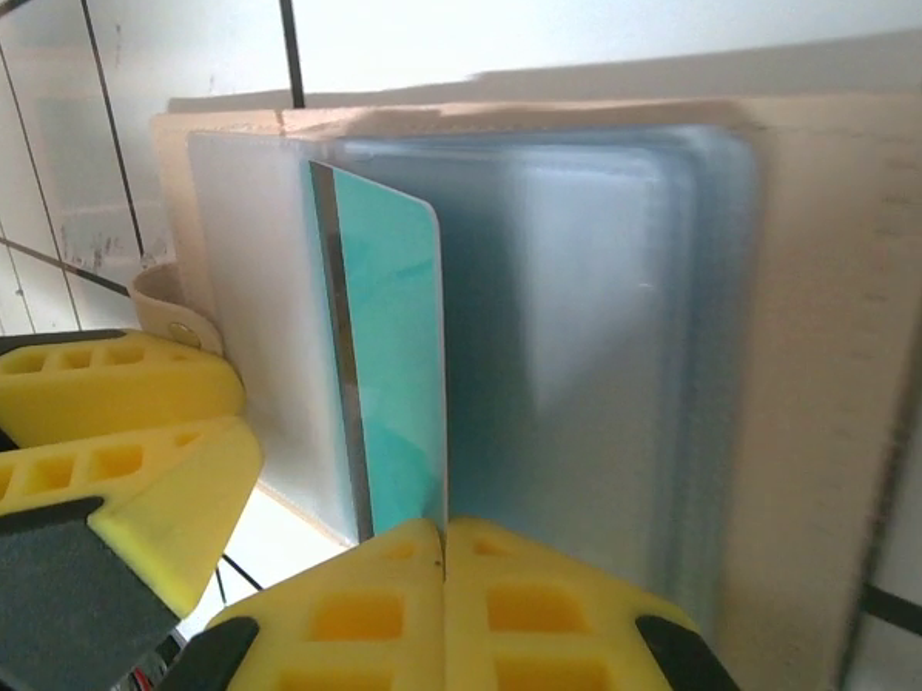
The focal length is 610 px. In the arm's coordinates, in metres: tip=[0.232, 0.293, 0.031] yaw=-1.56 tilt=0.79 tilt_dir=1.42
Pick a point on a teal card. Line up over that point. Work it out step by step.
Teal card: at (393, 367)
Going straight down, the gripper lands at: (497, 514)
Offset right in the image ~ -0.021 m
Offset up in the image ~ 0.022 m
Image right, in the arm's axes = (cos(yaw), sin(yaw)) = (cos(-1.56), sin(-1.56)) = (0.011, -1.000)
Image up, in the arm's axes = (-sin(yaw), cos(yaw)) = (1.000, 0.011)
Move = offset right * image right + offset up * image up = -0.021 * (0.011, -1.000) + 0.022 * (1.000, 0.011) = (0.022, 0.021) m
New position = tip + move = (0.232, 0.293) + (0.022, 0.021) = (0.254, 0.314) m
Distance to move = sqrt(0.022**2 + 0.021**2) = 0.030 m
Lined up to begin with (within 0.02 m)? 0.030 >= 0.02, so no
